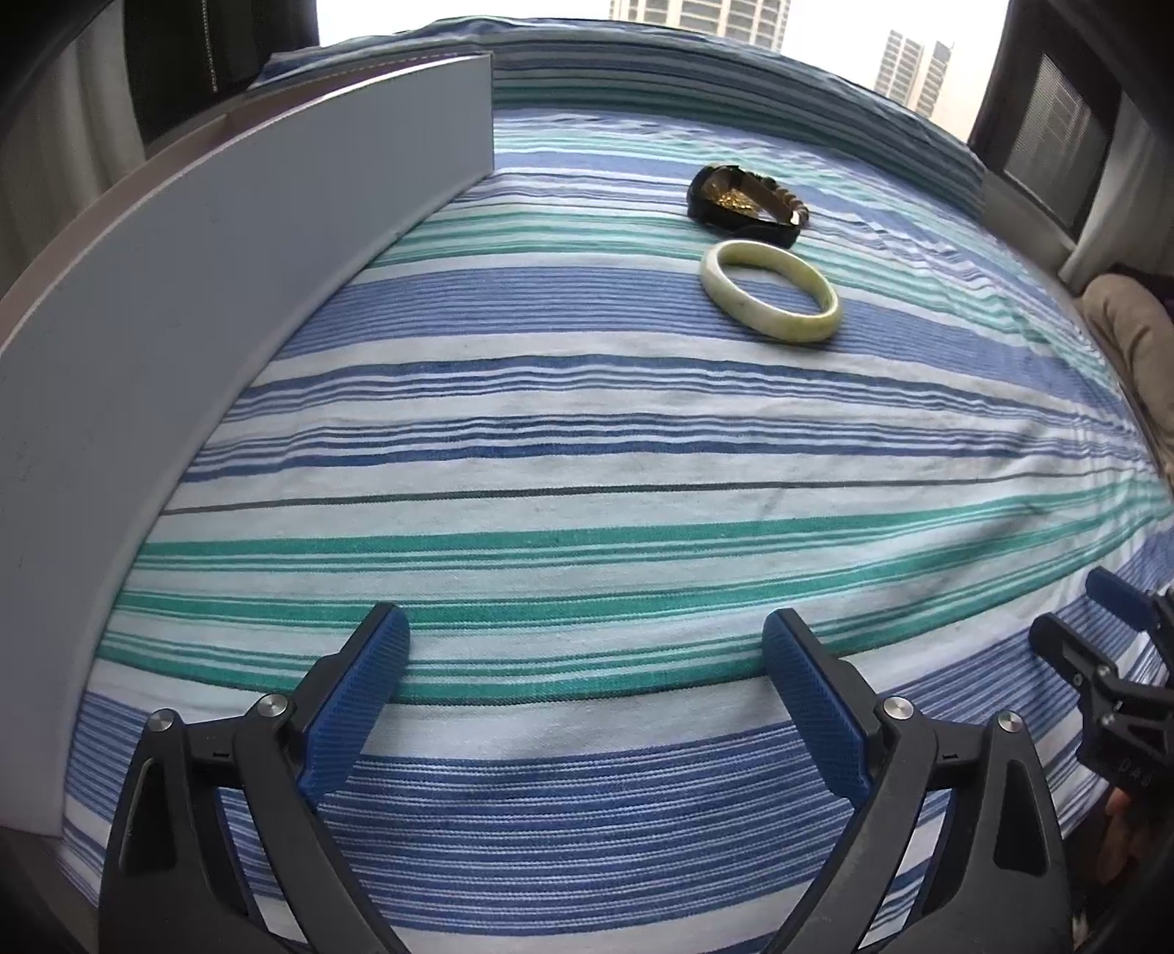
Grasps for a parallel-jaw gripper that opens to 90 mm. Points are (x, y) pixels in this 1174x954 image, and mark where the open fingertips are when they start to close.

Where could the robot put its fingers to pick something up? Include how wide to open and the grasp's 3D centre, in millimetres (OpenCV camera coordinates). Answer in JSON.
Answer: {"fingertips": [[691, 258], [848, 330]], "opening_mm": 90, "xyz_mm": [96, -99, 202]}

